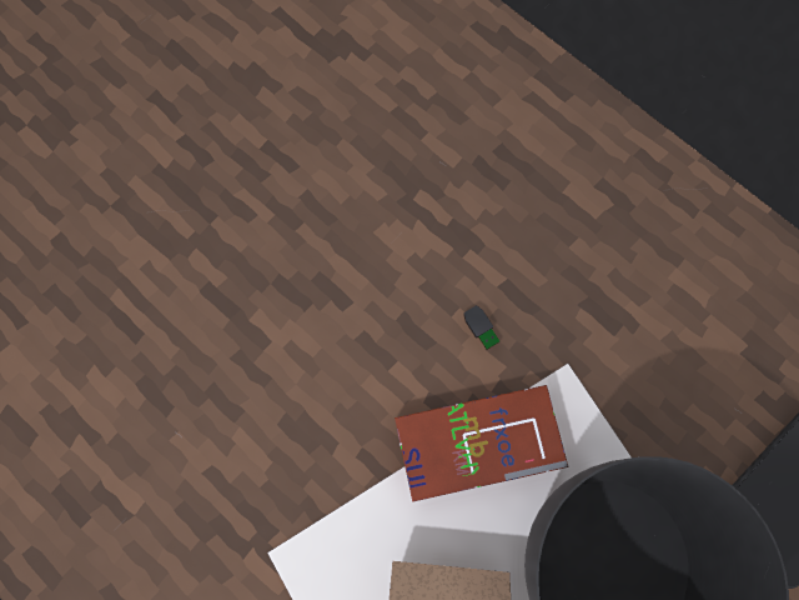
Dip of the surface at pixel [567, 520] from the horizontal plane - 0°
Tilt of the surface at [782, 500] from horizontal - 0°
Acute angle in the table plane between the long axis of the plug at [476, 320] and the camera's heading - 29°
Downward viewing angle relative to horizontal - 76°
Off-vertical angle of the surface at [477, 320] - 89°
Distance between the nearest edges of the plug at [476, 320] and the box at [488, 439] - 0.037 metres
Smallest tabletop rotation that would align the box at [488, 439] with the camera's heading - 80°
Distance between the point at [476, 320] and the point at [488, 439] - 0.092 metres
